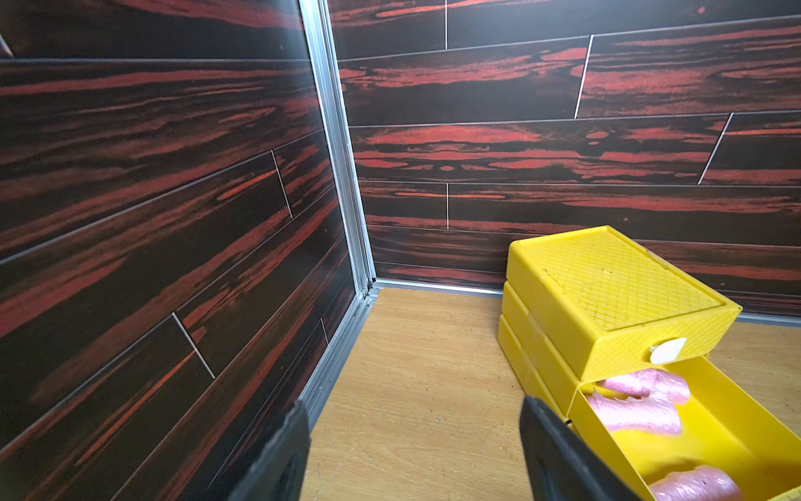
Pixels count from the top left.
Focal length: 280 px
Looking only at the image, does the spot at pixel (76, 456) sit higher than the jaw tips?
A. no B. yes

A

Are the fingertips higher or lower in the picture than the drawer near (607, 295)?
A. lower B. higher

A

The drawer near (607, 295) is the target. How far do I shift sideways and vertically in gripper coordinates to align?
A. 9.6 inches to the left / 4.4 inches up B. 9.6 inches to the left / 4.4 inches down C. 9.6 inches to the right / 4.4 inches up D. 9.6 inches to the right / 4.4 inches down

D

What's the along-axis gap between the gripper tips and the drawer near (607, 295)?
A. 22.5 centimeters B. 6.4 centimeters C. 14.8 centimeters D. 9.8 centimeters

A

